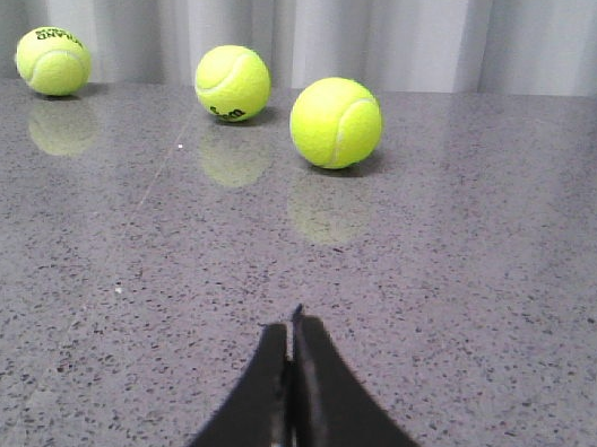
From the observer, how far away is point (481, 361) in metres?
0.240

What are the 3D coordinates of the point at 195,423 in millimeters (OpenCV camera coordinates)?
(-37, 72, 202)

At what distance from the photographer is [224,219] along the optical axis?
341 millimetres

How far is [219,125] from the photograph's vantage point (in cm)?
50.0

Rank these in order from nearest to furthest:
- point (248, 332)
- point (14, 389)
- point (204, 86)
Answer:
point (14, 389)
point (248, 332)
point (204, 86)

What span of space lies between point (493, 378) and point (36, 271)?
22.2 centimetres

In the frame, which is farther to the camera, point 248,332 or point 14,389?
point 248,332

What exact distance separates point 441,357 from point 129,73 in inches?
20.75

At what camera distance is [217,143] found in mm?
458

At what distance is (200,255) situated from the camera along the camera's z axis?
303 millimetres

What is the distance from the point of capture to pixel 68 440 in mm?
194

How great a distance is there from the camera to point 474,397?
22.1cm

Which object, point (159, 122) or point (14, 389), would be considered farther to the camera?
point (159, 122)

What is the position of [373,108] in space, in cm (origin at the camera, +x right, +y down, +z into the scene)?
(5.3, -8.1, 39.5)

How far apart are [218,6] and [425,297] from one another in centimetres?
45.0

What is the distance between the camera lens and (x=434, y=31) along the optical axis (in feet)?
2.018

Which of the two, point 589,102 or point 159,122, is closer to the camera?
point 159,122

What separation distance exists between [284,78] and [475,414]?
1.718 ft

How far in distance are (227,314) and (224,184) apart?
148mm

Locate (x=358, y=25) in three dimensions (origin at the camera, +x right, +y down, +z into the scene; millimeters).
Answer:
(68, -223, 624)

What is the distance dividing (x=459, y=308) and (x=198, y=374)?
129mm

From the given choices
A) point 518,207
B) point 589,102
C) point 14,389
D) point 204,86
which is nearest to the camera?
point 14,389

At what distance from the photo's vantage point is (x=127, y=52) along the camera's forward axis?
0.627 m
